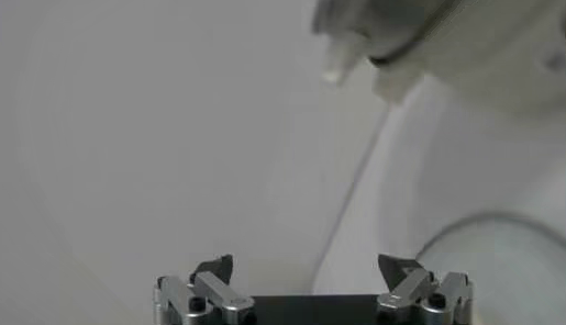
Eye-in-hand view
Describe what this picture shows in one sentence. A gripper with two black-tipped fingers reaches in from the bottom edge over a plain pale background, with a blurry light-coloured mechanical-looking object at the top right and a curved grey rim at the lower right.
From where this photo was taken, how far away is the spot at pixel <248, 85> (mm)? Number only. 662
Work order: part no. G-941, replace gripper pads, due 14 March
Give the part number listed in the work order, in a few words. Part no. G-941
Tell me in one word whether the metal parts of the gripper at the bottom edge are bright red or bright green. Silver
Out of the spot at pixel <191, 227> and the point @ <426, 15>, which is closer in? point @ <426, 15>
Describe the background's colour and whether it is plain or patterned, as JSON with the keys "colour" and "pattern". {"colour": "pale grey-white", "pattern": "plain"}
